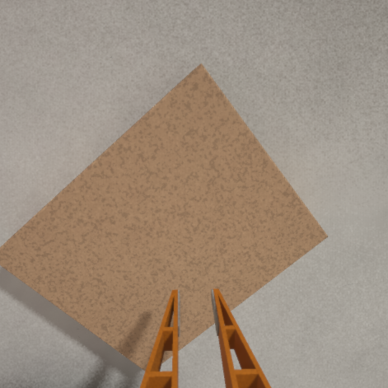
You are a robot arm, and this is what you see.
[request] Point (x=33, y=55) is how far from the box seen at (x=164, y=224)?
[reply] Estimated: 9.9 centimetres.
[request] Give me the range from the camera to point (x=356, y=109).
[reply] Depth: 15.4 centimetres.
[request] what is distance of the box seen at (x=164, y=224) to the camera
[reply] The camera is 13.0 centimetres from the box seen at (x=164, y=224).
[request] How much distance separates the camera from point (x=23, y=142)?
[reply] That's 13.2 centimetres.
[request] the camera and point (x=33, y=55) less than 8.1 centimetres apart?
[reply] No.
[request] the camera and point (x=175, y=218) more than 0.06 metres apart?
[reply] Yes.
